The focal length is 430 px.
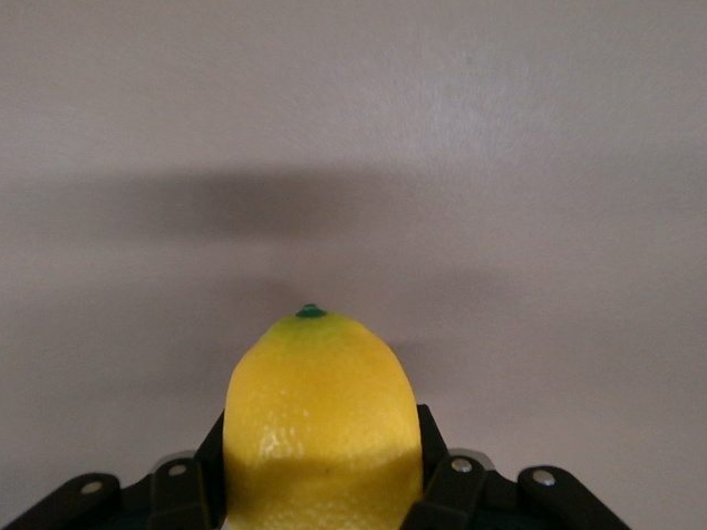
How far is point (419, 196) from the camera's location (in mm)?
191

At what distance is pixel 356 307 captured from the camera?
0.667ft

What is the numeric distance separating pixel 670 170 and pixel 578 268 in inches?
2.26

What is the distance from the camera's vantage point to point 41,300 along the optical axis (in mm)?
201

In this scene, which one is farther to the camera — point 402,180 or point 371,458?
point 402,180

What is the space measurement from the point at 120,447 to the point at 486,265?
20.6 centimetres

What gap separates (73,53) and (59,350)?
13.5 cm

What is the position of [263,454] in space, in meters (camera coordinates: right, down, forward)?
(-0.024, 0.050, 0.113)

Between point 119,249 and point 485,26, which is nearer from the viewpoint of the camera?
point 485,26

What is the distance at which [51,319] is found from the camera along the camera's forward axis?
20.4cm

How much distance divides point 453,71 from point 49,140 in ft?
0.569

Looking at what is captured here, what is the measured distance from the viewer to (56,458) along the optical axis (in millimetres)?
223

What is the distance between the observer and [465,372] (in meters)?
0.212

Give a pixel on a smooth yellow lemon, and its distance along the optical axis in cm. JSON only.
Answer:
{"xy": [321, 425], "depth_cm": 11.3}

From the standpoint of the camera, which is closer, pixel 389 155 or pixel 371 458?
pixel 371 458

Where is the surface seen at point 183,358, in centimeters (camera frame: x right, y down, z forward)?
(-8.2, 4.6, 20.9)

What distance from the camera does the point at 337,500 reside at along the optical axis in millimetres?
108

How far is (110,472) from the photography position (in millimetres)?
226
